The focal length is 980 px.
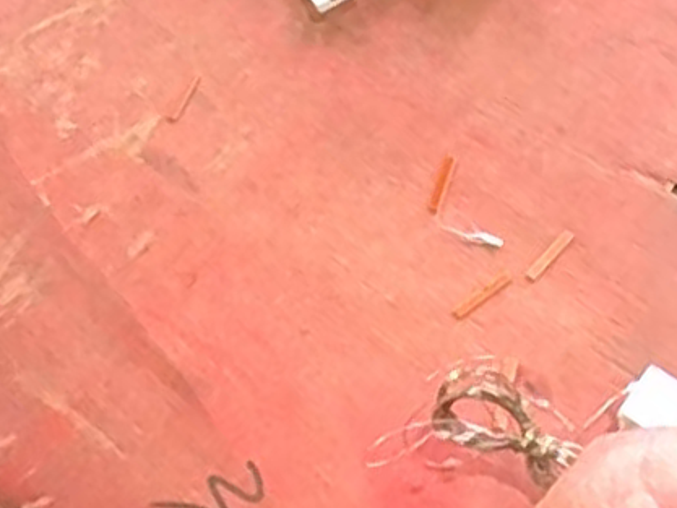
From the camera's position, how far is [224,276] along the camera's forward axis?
0.320 meters

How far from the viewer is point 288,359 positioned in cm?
30.5

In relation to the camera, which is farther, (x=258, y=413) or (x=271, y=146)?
(x=271, y=146)

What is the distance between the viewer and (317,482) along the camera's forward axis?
0.935 feet

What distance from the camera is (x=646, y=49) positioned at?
349 millimetres

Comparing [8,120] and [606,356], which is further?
[8,120]

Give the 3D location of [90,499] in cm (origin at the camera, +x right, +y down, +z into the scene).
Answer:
(-7.1, 7.0, 28.9)

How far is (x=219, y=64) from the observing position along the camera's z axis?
364mm

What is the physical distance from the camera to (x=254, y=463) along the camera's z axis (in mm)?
290

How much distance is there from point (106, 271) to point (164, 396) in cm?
4.9

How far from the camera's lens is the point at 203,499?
0.285 metres

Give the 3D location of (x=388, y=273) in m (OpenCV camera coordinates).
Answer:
(0.016, 0.006, 0.316)

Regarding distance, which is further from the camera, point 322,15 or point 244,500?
point 322,15

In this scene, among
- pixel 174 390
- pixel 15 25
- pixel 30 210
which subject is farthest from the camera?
pixel 15 25

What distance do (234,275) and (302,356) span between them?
0.120 feet

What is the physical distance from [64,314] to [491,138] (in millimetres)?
154

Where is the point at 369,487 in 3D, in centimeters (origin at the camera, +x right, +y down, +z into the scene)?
(0.9, 6.6, 28.3)

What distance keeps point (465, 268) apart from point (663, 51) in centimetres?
11.6

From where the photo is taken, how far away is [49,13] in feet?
1.266

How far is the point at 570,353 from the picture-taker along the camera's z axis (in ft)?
0.974

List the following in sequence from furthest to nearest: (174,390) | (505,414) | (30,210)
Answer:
(30,210), (174,390), (505,414)

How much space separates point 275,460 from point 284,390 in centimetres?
2.1

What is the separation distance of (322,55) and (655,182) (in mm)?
129
